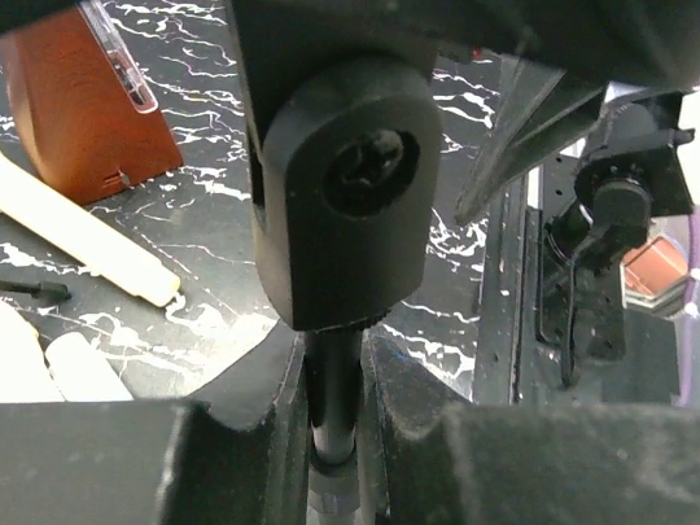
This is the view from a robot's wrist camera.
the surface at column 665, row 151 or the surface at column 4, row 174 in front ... The surface at column 665, row 151
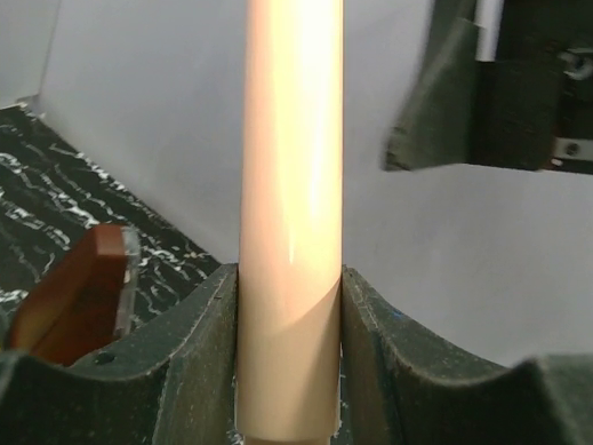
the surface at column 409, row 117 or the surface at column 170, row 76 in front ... The surface at column 409, row 117
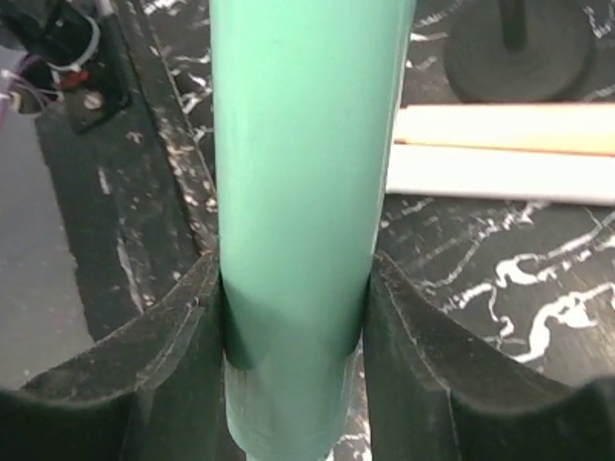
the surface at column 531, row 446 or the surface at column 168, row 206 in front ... The surface at column 531, row 446
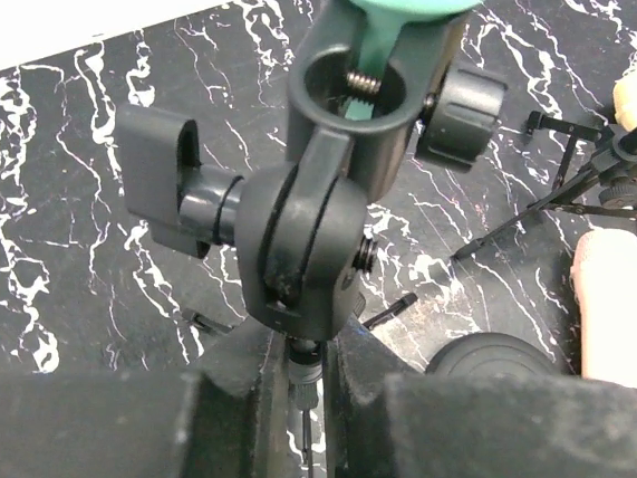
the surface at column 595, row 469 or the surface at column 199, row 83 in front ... The surface at column 595, row 469
